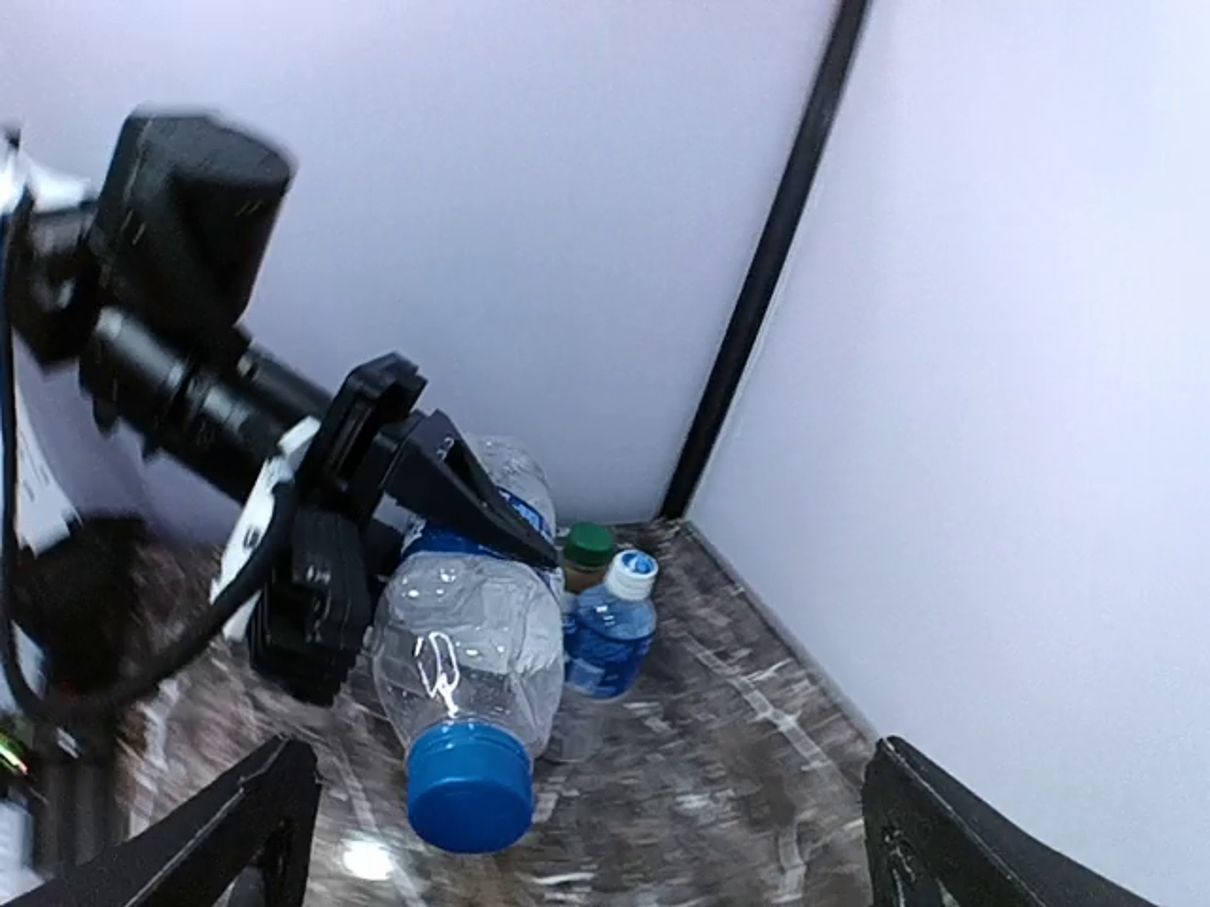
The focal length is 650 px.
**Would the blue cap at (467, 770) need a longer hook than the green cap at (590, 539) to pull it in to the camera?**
No.

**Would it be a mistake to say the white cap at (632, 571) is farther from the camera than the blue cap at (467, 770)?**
No.

